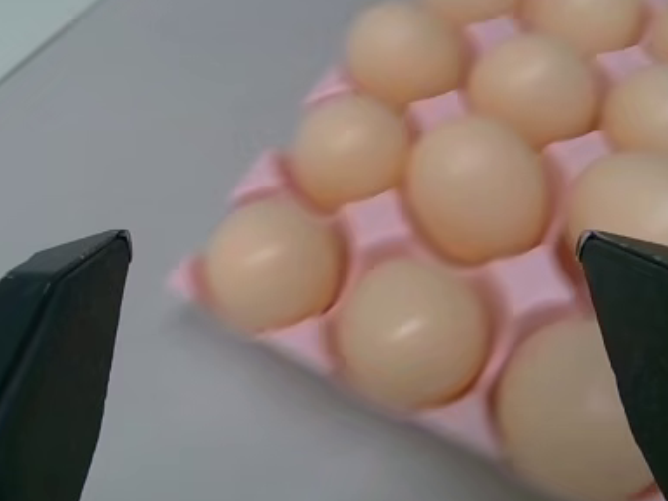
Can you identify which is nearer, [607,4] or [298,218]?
[298,218]

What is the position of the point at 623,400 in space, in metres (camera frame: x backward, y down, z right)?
(-0.098, 0.021, 0.040)

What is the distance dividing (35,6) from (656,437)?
1.124ft

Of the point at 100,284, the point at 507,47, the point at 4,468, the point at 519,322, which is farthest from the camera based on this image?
the point at 507,47

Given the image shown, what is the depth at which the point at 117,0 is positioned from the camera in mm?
327

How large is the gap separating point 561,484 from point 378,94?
0.425ft

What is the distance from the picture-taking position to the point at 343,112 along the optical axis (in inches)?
7.92

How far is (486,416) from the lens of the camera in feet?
0.53

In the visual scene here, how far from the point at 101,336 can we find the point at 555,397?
102 mm

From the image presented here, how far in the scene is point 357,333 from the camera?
0.542 ft

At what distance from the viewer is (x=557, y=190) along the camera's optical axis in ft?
0.64

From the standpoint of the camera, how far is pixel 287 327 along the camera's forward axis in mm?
176

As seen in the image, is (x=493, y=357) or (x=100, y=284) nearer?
(x=100, y=284)

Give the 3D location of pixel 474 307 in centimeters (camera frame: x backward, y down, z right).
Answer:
(-16.9, 1.4, 3.4)

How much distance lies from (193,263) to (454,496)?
9.1cm

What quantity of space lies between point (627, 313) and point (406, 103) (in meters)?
0.14

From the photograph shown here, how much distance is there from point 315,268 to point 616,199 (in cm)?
7.7

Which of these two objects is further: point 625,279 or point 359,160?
point 359,160

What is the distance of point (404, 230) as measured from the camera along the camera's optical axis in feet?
0.62

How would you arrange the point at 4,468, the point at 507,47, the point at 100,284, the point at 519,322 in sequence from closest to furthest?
1. the point at 4,468
2. the point at 100,284
3. the point at 519,322
4. the point at 507,47

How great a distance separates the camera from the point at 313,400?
195 millimetres

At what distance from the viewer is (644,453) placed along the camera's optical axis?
92 mm

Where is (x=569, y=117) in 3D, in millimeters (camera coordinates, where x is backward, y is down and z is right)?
(-202, -39, 68)
